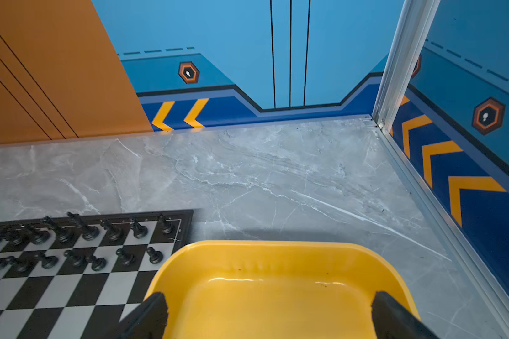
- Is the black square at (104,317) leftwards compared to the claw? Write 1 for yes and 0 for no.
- 1
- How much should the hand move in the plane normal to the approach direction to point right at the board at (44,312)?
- Move 9.9 in left and 5.6 in down.
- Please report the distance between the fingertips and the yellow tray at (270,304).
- The fingertips are 6.8 in from the yellow tray.
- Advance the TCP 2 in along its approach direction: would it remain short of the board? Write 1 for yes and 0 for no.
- 1
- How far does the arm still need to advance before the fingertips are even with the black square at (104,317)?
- About 3.3 in along the axis.
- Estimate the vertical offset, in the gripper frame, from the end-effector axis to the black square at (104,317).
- 5.6 in down.
